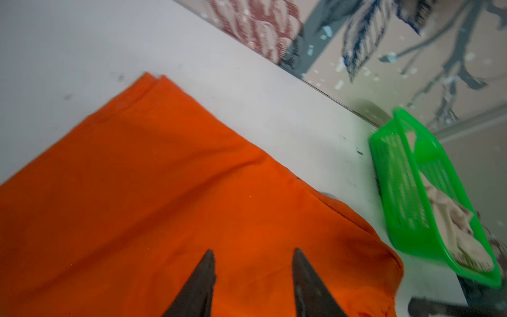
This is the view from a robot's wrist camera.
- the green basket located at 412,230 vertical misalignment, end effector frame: down by 7.9 inches
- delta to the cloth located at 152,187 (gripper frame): left by 4.5 inches, then down by 1.4 inches, then forward by 4.2 inches
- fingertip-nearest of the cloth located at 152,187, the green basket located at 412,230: cloth
